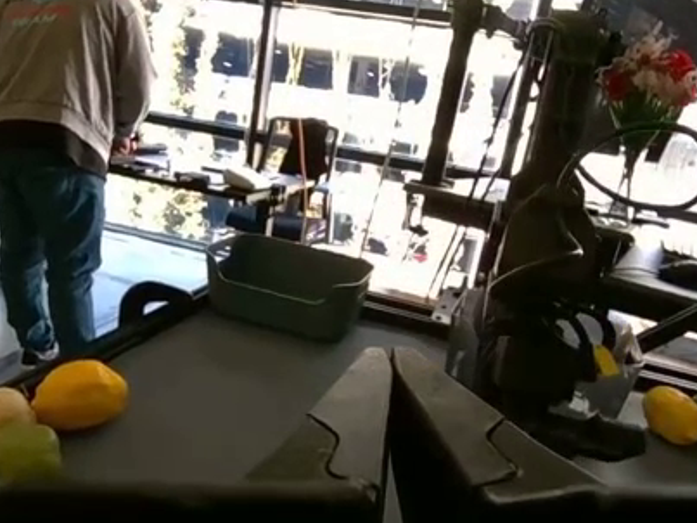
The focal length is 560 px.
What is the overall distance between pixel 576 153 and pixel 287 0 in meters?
3.248

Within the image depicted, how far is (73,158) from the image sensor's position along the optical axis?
1.663 metres

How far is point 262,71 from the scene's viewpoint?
3.457m

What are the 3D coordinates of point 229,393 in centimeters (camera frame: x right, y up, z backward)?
(-11.2, -12.3, -51.6)

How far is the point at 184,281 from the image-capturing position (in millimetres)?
3082

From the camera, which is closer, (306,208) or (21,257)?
(21,257)

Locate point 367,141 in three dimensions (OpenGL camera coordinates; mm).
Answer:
(110, 718, -3389)

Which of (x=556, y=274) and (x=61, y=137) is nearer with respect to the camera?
(x=556, y=274)

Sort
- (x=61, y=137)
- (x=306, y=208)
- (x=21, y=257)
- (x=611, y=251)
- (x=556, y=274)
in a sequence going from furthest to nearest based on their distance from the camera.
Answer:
(x=306, y=208)
(x=21, y=257)
(x=61, y=137)
(x=611, y=251)
(x=556, y=274)

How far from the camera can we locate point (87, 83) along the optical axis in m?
1.641

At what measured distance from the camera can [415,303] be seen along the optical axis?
0.810 meters

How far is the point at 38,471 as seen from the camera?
1.101 feet

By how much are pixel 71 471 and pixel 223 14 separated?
3516mm

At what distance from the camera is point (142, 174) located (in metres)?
2.119

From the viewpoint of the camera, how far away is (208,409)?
484 mm

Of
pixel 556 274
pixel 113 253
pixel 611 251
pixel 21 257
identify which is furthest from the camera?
pixel 113 253

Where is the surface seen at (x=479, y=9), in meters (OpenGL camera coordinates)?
(0.280, 0.538, -1.217)

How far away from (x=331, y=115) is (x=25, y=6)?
6.576 ft

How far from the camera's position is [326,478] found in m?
0.059

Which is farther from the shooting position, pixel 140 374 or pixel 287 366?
pixel 287 366

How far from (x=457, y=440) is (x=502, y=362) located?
1.138 ft

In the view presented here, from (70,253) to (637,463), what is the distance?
174.8 cm

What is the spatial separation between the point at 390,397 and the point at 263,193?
2123mm
